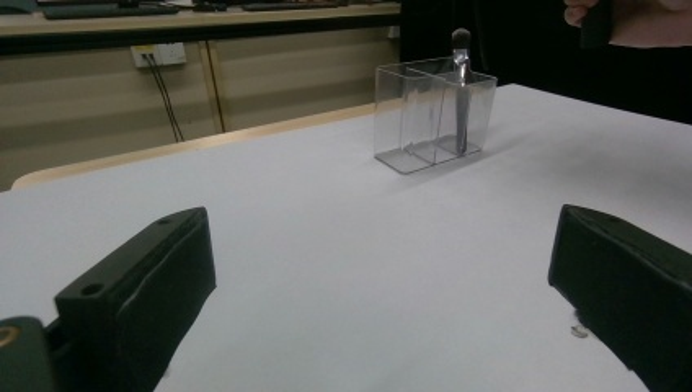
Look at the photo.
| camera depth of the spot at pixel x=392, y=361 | 19.2 cm |
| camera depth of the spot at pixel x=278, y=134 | 46.7 cm |
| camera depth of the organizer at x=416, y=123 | 34.8 cm |
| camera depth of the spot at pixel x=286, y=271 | 25.1 cm |
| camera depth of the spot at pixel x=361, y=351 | 19.7 cm |
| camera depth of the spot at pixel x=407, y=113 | 34.5 cm |
